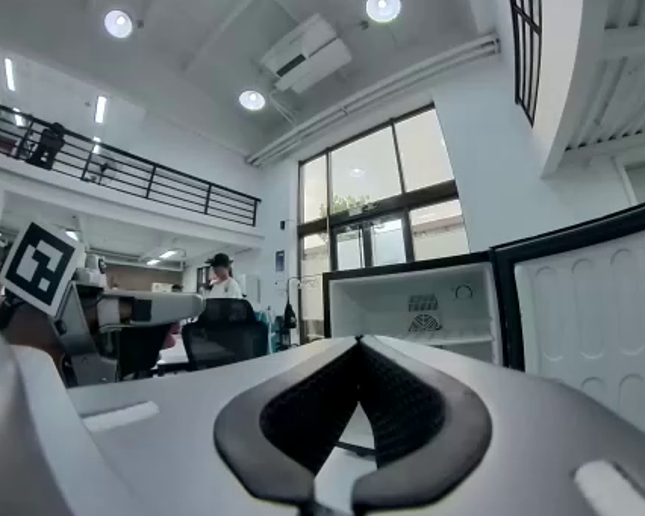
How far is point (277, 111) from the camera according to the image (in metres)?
4.407

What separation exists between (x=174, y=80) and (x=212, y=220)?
118.16 inches

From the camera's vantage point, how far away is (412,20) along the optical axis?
7.443 feet

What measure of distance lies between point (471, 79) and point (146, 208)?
19.203 feet

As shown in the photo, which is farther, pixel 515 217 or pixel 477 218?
pixel 477 218

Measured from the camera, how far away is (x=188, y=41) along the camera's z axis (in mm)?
2862

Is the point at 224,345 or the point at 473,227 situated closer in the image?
the point at 224,345

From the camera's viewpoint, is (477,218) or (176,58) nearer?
(477,218)

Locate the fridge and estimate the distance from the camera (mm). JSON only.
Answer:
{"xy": [415, 307], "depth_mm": 632}

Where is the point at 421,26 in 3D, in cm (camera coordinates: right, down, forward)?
(143.0, -361.7, 231.7)

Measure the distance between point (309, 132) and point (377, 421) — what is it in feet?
15.851

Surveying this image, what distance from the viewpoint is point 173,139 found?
12.920ft

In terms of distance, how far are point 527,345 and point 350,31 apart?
4.461 m

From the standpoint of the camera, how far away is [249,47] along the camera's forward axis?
3013 mm

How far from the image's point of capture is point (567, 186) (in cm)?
168.8

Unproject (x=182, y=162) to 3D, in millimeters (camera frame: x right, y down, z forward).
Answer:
(-2851, -1805, 4097)

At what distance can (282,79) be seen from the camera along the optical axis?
129.94 inches

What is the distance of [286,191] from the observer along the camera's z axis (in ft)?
15.827
